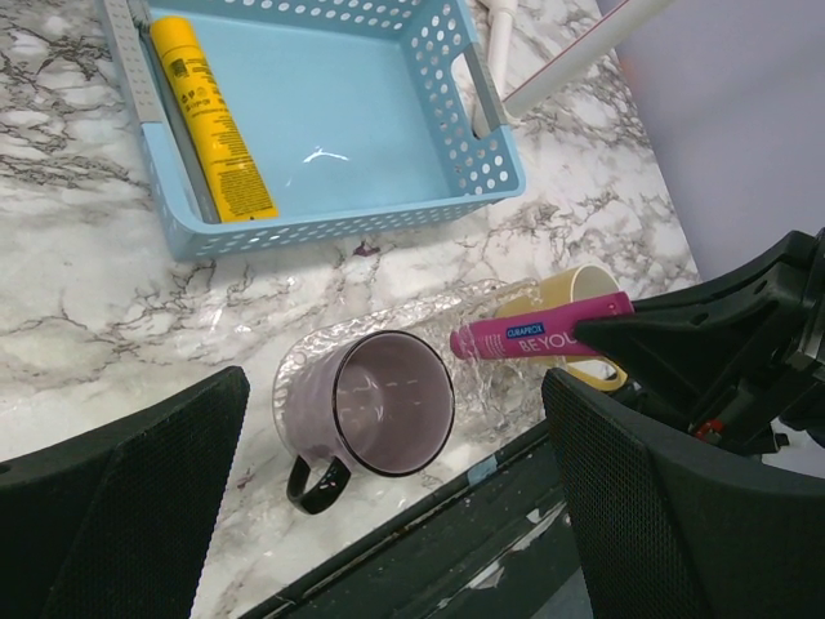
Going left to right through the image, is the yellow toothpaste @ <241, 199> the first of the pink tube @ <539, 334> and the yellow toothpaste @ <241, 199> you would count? Yes
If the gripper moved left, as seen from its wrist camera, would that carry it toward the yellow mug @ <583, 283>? No
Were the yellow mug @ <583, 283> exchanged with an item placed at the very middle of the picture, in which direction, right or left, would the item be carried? Right
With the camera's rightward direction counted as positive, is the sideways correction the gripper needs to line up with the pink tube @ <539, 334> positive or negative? Positive
